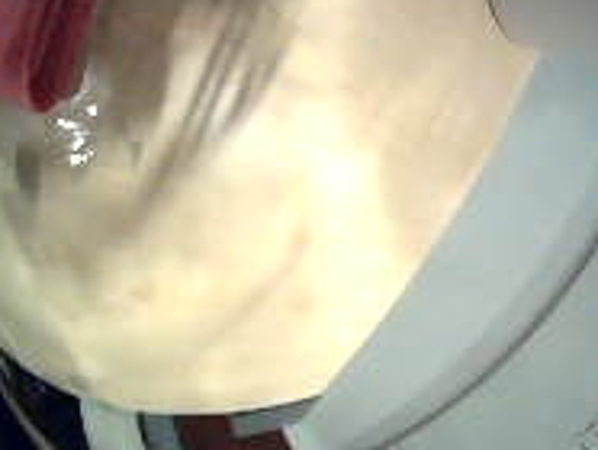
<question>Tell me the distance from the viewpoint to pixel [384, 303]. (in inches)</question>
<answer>I'd say 10.5 inches.</answer>
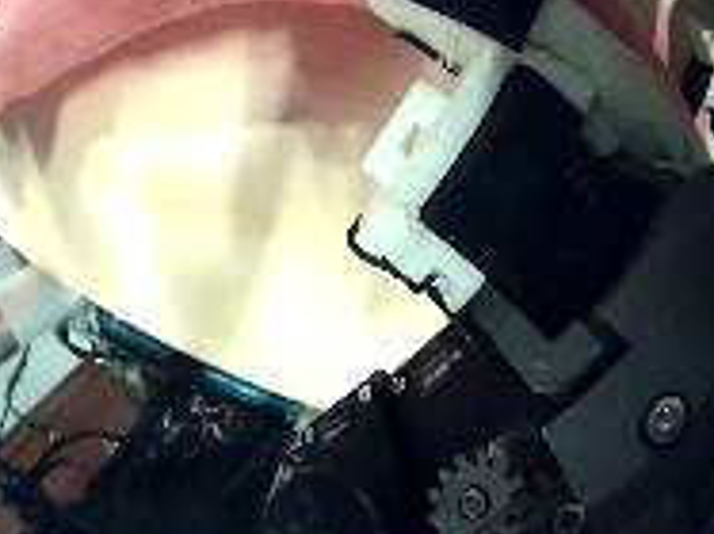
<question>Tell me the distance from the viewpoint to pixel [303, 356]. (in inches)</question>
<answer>I'd say 8.4 inches.</answer>
